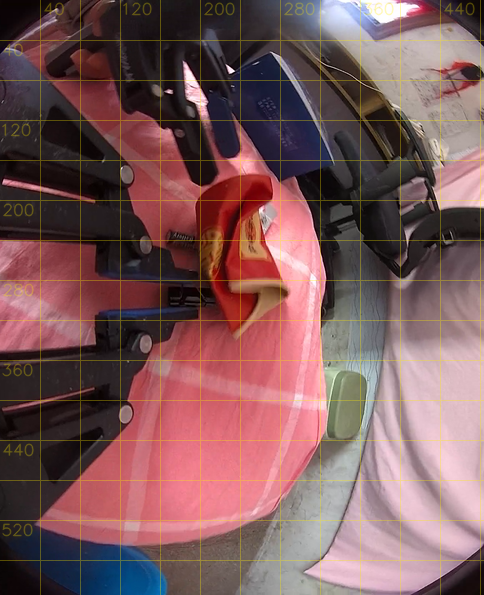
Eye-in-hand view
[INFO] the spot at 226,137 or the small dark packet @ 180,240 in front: the small dark packet @ 180,240
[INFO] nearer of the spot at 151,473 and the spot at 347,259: the spot at 151,473
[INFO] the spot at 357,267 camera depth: 105.7 centimetres
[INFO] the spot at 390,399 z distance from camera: 61.2 centimetres
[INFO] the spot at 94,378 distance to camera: 5.1 centimetres
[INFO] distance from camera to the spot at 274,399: 14.0 centimetres
